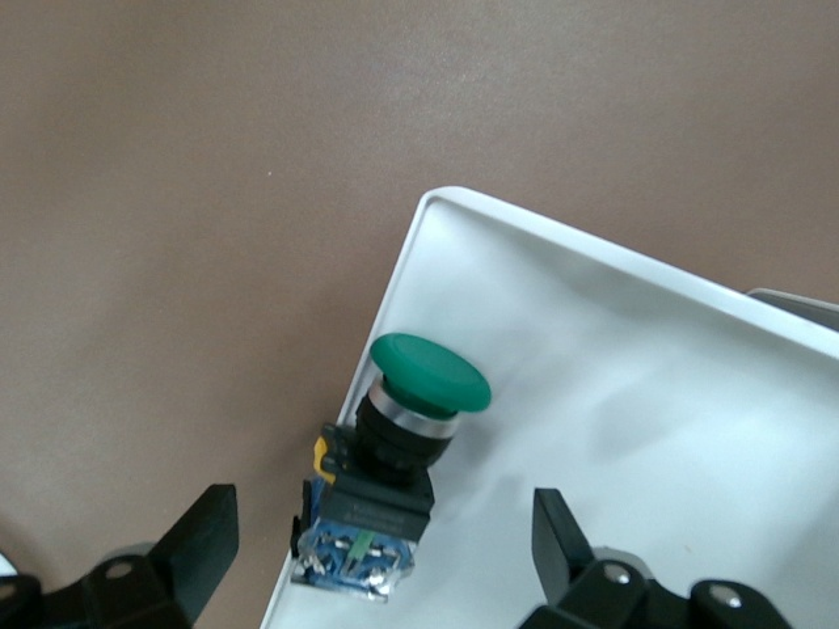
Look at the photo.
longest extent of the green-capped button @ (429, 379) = 0.043 m.
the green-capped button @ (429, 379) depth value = 0.163 m.
